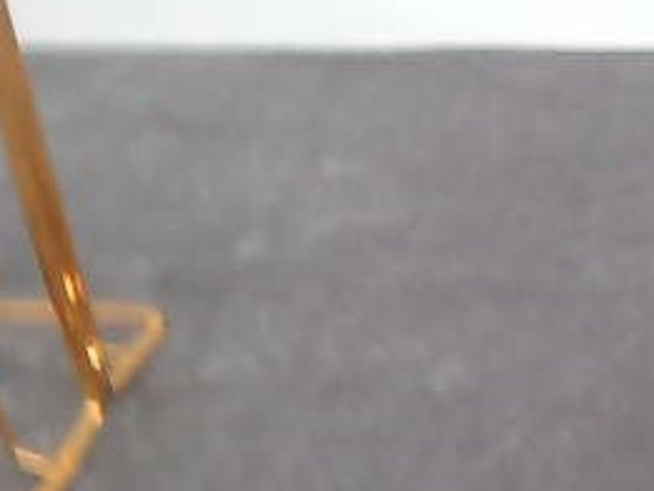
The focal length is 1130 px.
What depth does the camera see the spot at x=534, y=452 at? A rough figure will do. The camera is 34cm from the spot at x=534, y=452.
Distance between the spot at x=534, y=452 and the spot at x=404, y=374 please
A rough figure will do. The distance is about 6cm.
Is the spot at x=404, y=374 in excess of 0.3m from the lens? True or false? True
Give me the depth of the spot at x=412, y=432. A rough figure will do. About 36cm.
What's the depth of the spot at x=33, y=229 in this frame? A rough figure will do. 36cm.
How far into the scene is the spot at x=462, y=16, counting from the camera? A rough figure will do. The depth is 71cm.
